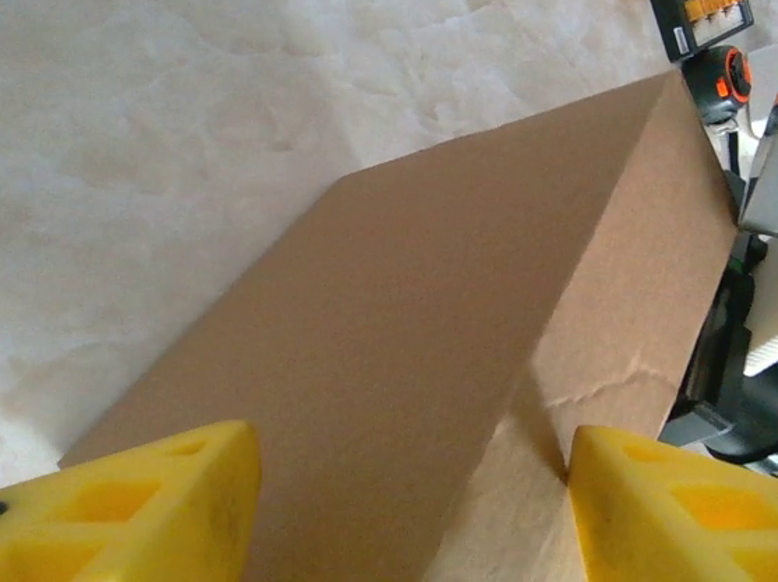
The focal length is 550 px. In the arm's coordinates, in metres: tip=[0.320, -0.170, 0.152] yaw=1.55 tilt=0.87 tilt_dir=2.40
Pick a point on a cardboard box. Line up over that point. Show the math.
Cardboard box: at (538, 254)
Spot straight below the gripper: (414, 452)
Gap right in the picture ≈ 0.031 m
Gap up in the picture ≈ 0.037 m
Picture right, in the arm's axes = (cos(yaw), sin(yaw)) = (cos(1.55), sin(1.55)) = (0.021, 1.000)
Picture up, in the arm's axes = (-sin(yaw), cos(yaw)) = (-1.000, 0.021)
Move = gap right * picture right + gap up * picture up = 0.031 * (0.021, 1.000) + 0.037 * (-1.000, 0.021) = (-0.036, 0.032) m
Target = tip + move = (0.320, -0.170) + (-0.036, 0.032) = (0.284, -0.138) m
Distance to move = sqrt((-0.036)^2 + 0.032^2) = 0.048 m
Lined up already (within 0.02 m)? 0.048 >= 0.02, so no
